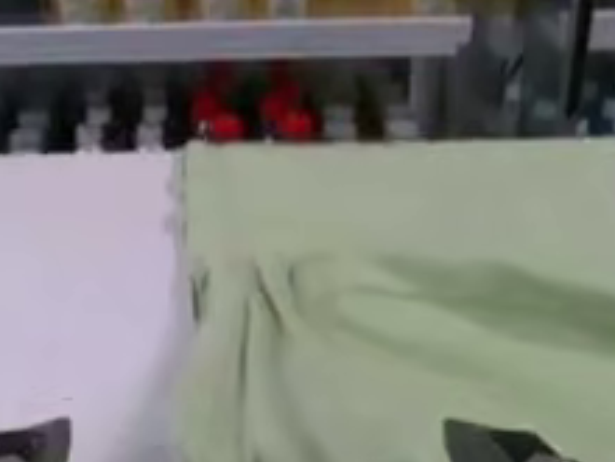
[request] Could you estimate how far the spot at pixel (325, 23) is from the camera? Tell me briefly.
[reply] Approximately 93.9 cm.
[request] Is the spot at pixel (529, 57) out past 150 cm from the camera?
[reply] No
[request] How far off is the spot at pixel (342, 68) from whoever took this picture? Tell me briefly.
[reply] It's about 120.3 cm away.
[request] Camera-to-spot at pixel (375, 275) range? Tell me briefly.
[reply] Around 32.8 cm.
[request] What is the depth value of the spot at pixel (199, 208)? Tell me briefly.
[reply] Estimated at 38.0 cm.
